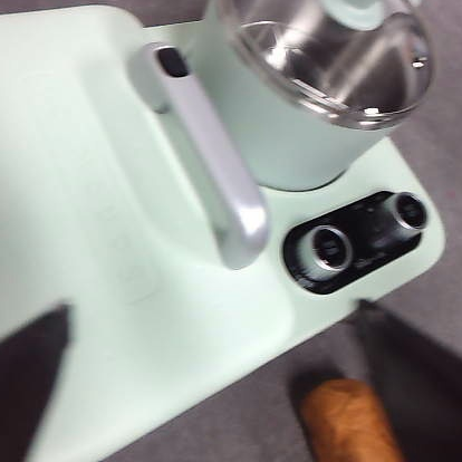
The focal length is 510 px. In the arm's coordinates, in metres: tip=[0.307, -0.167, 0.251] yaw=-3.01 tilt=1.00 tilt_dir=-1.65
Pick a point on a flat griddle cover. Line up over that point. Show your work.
Flat griddle cover: at (17, 173)
Where the gripper would land: (124, 425)
Offset right in the image ≈ -0.070 m
Offset up in the image ≈ 0.117 m
Image right, in the arm's axes = (cos(yaw), sin(yaw)) = (cos(-3.01), sin(-3.01)) = (-0.991, -0.131)
Image up, in the arm's axes = (-sin(yaw), cos(yaw)) = (0.131, -0.991)
Move = offset right · image right + offset up · image up = -0.070 · (-0.991, -0.131) + 0.117 · (0.131, -0.991) = (0.085, -0.107) m
Goal = tip + move = (0.307, -0.167) + (0.085, -0.107) = (0.392, -0.274) m
Length of the move = √(0.085² + (-0.107)²) = 0.137 m
Already lined up (within 0.02 m)? 0.137 ≥ 0.02, so no
